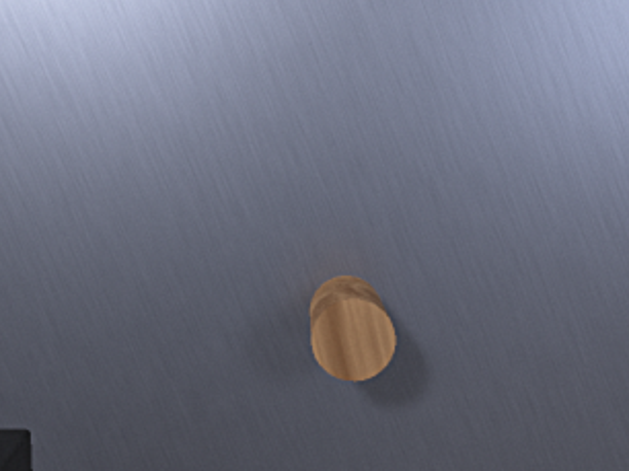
How far away does the cylinder near (350, 330) sit from the point where this was shot?
[a] 118 millimeters [b] 455 millimeters [c] 231 millimeters [d] 60 millimeters
[c]

How far from the camera would you say pixel (383, 1) is?
[a] 252 millimeters [b] 460 millimeters
[a]

How far back from the lens is pixel (519, 387)?
[a] 515 millimeters [b] 272 millimeters
[b]

Looking at this photo, what's the depth of pixel (85, 373)?
[a] 139 millimeters [b] 268 millimeters
[b]

What's the camera's distance to pixel (272, 445)?
[a] 756 millimeters [b] 273 millimeters [c] 454 millimeters
[b]

